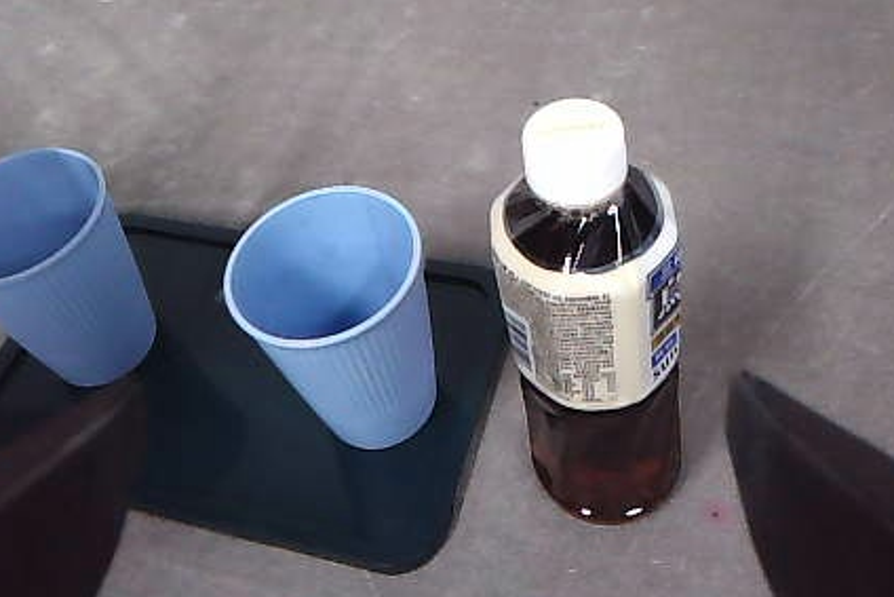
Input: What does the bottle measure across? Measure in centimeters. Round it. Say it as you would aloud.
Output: six centimetres
